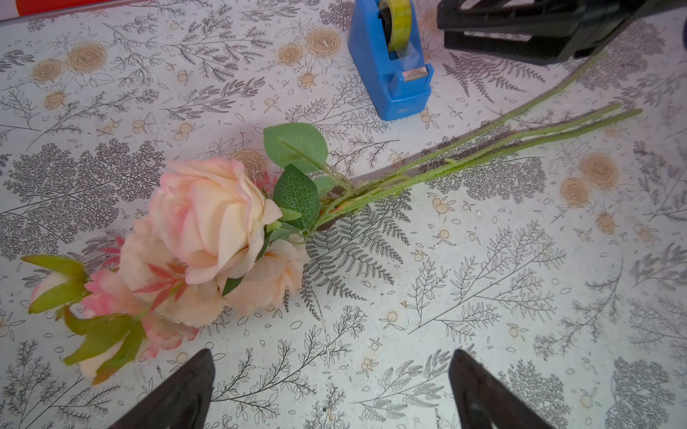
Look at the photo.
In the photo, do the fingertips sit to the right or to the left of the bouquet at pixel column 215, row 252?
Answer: right
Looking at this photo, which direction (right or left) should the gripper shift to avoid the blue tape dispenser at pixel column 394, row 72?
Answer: left
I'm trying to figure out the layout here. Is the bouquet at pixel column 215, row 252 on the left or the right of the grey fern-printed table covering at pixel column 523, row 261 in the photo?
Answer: left
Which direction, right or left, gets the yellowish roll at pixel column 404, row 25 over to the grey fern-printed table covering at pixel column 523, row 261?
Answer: right
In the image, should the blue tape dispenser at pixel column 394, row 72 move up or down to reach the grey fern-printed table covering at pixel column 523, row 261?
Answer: down
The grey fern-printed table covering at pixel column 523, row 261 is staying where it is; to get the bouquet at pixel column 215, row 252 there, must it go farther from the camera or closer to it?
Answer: farther
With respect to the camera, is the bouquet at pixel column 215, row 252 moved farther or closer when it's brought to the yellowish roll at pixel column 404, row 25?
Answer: farther
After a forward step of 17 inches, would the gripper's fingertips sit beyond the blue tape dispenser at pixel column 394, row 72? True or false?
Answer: true
